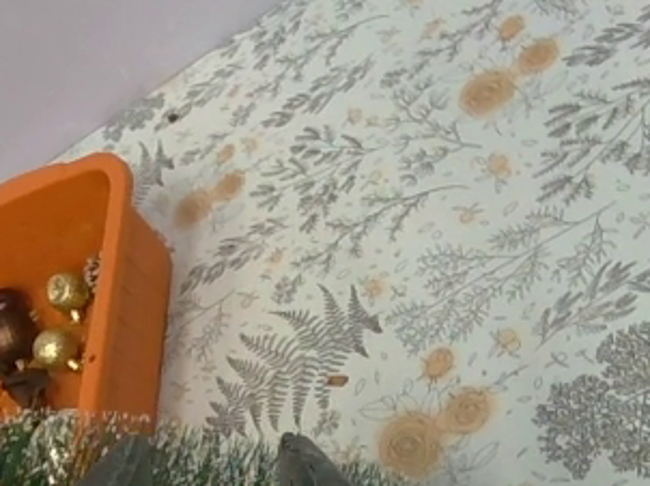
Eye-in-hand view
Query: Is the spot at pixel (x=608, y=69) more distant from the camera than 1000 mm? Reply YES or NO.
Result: NO
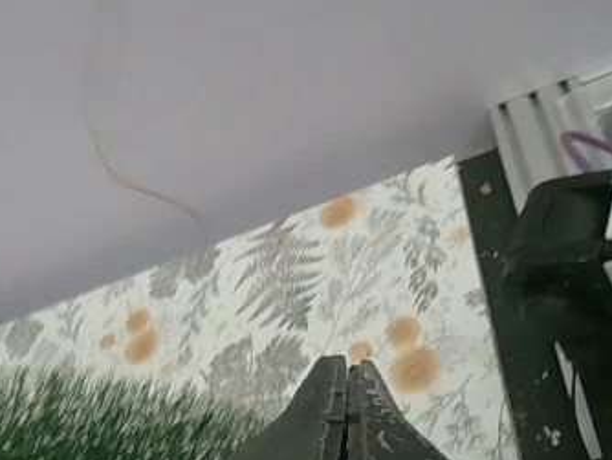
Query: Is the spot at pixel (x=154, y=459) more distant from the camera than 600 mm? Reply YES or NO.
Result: NO
